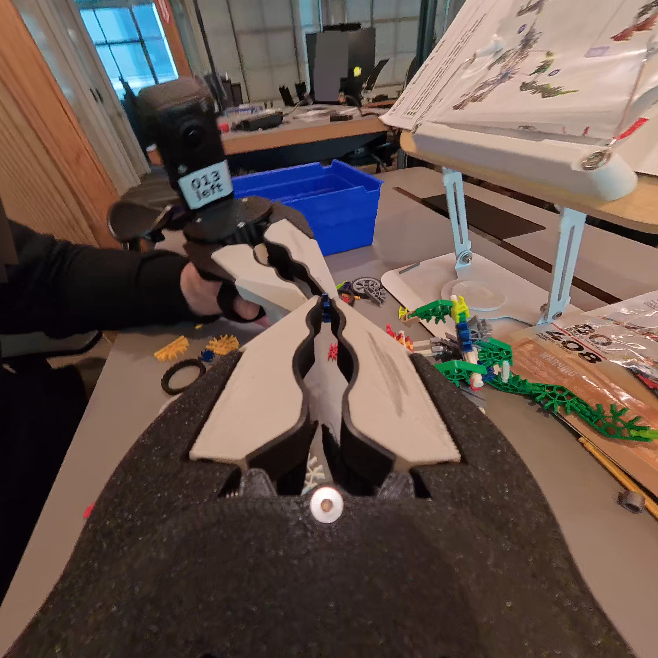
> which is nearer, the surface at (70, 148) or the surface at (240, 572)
the surface at (240, 572)
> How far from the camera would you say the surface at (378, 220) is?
about 57.4 centimeters
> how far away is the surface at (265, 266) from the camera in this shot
about 18.7 centimeters
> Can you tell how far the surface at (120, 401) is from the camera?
about 28.2 centimeters
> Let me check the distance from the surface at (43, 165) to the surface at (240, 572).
about 84.7 centimeters
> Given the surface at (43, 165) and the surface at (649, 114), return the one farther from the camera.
the surface at (43, 165)
